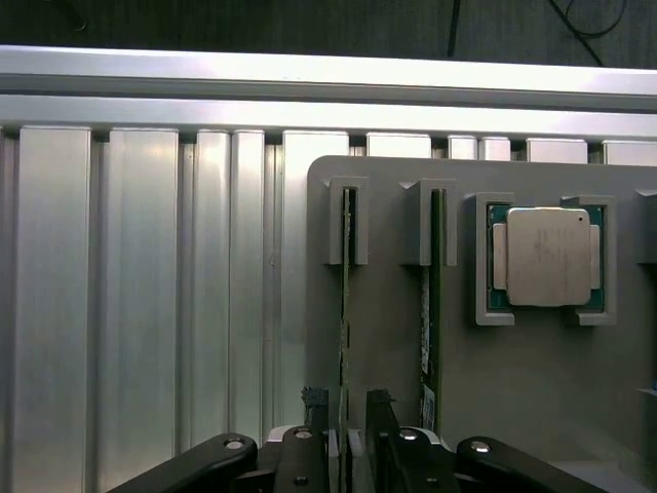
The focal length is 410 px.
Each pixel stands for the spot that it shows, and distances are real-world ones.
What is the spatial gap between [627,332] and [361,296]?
12.9 centimetres

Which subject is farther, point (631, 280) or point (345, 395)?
point (631, 280)

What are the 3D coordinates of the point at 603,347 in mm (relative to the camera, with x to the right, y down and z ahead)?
(130, 46, 189)

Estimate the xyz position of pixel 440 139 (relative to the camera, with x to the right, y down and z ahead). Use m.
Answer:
(0.055, -0.055, 0.197)

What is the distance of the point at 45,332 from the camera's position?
18.0 centimetres

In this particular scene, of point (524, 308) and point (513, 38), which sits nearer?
point (524, 308)

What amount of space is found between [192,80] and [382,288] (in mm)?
131

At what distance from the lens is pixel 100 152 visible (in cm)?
18.8

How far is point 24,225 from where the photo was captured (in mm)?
181

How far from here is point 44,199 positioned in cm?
18.2

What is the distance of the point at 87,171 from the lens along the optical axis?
0.183 metres

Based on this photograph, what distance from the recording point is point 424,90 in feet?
0.645

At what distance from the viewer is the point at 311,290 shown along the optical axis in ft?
0.601

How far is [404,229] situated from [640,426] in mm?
147

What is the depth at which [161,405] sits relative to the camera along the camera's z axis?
0.599 feet

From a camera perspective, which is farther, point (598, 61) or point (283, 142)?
point (598, 61)

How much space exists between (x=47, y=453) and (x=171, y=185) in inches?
5.21
